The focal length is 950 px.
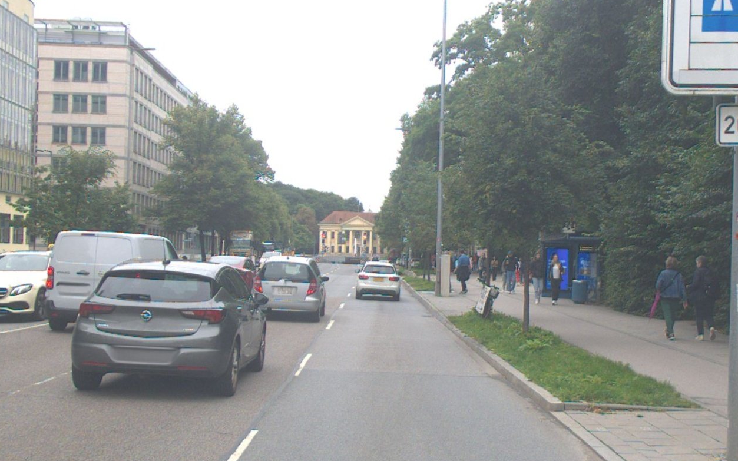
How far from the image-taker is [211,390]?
10.2 metres

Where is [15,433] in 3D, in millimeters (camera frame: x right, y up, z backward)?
(-2971, -1629, -8079)

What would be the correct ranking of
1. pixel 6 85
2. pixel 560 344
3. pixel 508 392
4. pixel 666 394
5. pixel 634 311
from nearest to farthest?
1. pixel 666 394
2. pixel 508 392
3. pixel 560 344
4. pixel 634 311
5. pixel 6 85

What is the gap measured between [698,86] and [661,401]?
4.19 meters

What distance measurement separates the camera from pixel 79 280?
17092 mm

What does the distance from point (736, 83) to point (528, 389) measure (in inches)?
222

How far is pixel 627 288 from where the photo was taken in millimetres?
29064

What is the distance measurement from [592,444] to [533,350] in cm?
781

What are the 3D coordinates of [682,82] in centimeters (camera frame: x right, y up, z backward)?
(252, 113, -759)

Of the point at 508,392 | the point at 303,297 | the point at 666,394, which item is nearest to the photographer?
the point at 666,394

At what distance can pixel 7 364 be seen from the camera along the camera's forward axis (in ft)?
41.6

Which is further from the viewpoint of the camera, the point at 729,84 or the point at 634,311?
the point at 634,311

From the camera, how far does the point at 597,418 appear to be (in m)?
9.61

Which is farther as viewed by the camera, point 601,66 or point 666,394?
point 601,66

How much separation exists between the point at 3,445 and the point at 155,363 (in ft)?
7.37

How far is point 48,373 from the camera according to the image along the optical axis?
11904 millimetres

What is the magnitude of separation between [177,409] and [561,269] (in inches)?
1003

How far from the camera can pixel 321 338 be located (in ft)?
61.2

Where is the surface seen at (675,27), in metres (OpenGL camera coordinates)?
(2.46, 1.55, -7.59)

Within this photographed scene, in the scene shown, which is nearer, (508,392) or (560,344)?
(508,392)

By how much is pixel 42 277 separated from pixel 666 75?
12774 millimetres

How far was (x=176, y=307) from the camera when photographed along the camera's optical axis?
31.9ft

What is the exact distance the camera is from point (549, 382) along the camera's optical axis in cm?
1185
